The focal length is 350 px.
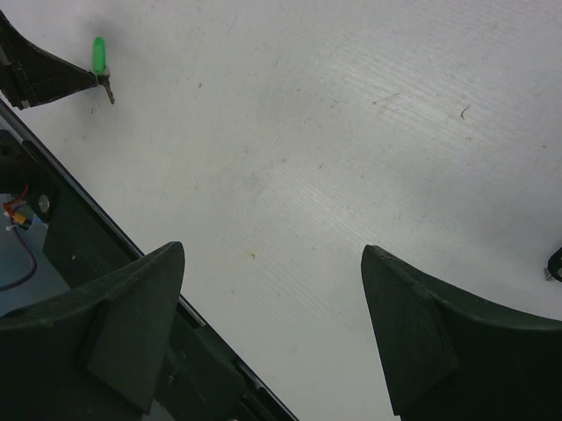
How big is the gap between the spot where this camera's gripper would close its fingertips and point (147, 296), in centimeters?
5.7

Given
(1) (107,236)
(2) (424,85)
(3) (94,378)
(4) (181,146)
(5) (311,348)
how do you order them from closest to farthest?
1. (3) (94,378)
2. (2) (424,85)
3. (5) (311,348)
4. (4) (181,146)
5. (1) (107,236)

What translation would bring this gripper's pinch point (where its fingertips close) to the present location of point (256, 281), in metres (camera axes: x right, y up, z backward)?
(-0.020, -0.055, -0.203)

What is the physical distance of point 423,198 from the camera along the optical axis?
0.264 metres

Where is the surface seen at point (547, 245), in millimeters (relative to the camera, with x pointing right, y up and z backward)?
(178, -24, -227)

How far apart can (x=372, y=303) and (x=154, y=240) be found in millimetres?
353

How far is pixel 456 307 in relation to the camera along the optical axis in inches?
3.12

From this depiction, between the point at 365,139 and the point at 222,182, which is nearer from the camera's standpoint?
the point at 365,139

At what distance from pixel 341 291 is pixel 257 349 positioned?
0.119 m

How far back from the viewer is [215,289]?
1.256 ft

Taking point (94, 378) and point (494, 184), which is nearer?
point (94, 378)

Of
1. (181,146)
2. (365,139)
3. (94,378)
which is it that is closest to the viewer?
(94,378)

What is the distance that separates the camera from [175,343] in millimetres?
426

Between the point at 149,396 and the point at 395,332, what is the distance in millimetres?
81

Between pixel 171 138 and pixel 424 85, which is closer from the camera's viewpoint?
pixel 424 85

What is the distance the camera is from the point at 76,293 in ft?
0.296

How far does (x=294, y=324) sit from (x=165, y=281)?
0.232m

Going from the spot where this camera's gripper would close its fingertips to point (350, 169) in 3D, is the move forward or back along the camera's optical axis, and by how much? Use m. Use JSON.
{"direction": "forward", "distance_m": 0.143}

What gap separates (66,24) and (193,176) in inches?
12.79

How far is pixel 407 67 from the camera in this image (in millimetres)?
263

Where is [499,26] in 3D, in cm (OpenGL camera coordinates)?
(14.9, 12.3, -23.1)

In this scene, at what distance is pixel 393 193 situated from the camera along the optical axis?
0.276 metres

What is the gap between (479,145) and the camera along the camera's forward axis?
9.55 inches

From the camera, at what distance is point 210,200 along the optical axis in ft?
1.233

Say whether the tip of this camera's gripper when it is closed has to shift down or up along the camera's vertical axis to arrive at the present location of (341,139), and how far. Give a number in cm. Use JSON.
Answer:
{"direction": "up", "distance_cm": 7.8}

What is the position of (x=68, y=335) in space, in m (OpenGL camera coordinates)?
(-0.041, -0.025, -0.067)

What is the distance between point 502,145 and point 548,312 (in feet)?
0.385
